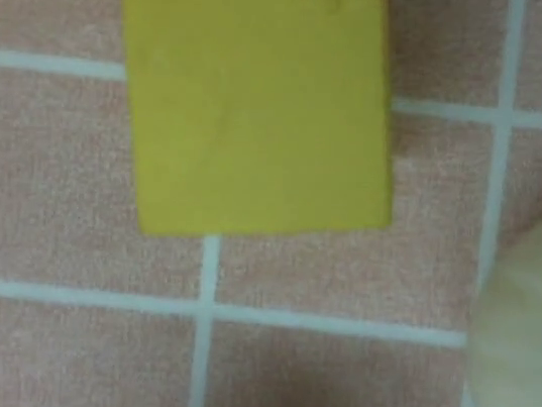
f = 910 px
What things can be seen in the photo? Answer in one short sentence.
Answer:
A yellow block, a pinkish surface with pale grid lines, and part of a pale rounded object can be seen.
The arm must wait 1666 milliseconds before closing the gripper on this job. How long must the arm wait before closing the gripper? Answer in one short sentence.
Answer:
The arm must wait 1666 milliseconds.
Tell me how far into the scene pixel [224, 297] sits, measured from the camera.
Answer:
5.7 in
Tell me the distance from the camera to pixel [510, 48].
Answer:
5.3 in
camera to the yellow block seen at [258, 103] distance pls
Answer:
4.3 in
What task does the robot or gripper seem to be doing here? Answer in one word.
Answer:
Grasping
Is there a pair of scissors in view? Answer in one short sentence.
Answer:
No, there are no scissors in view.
